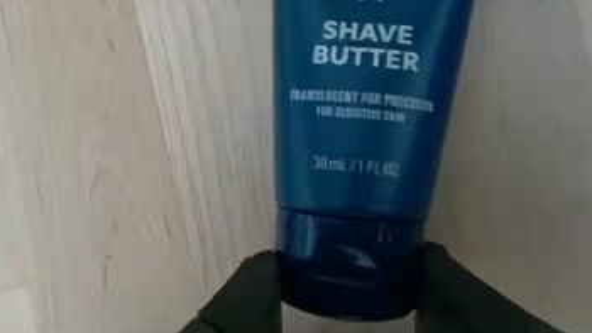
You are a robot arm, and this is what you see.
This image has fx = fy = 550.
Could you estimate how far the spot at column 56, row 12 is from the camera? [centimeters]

11.9 centimeters.

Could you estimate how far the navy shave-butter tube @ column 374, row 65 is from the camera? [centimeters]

8.8 centimeters.

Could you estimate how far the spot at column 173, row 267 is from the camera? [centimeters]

11.8 centimeters.

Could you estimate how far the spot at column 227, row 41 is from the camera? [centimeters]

11.2 centimeters.

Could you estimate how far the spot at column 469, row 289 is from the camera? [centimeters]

8.5 centimeters.

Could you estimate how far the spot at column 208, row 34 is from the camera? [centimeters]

11.2 centimeters.

